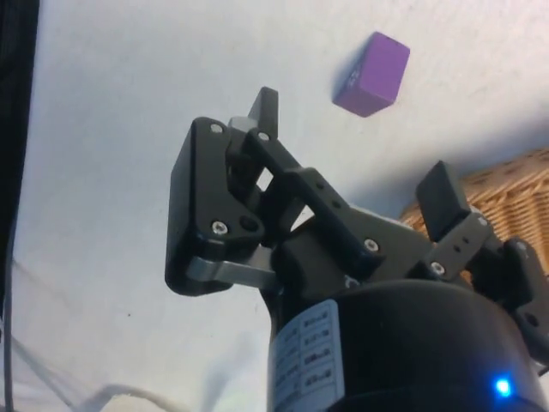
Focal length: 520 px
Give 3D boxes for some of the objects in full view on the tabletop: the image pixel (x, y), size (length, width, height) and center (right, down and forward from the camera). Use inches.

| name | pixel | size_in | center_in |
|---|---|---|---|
| purple block | [373, 86] | [2.2, 1.3, 1.1] | [2.7, -3.4, 14.4] |

